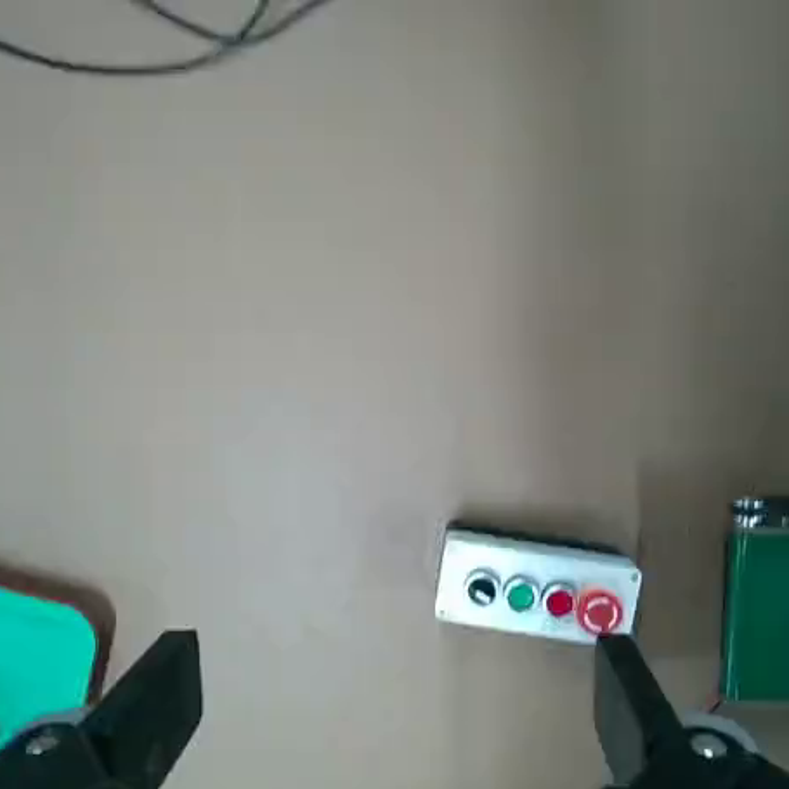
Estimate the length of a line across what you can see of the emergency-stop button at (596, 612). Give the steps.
Actual span ≈ 3.6 cm
Opposite edges: (578, 612), (621, 612)
Span in the image = 621 − 578 = 43 px
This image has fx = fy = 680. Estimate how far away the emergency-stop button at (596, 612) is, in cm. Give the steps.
Depth = focal length × actual span / span in the image = 680 × 3.6 / 43 = 56.9 cm
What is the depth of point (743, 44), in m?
0.591
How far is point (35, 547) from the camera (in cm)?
64.5
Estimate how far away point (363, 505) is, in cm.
63.8
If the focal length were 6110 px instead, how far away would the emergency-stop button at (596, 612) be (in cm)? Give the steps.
Depth = focal length × actual span / span in the image = 6110 × 3.6 / 43 = 511.5 cm
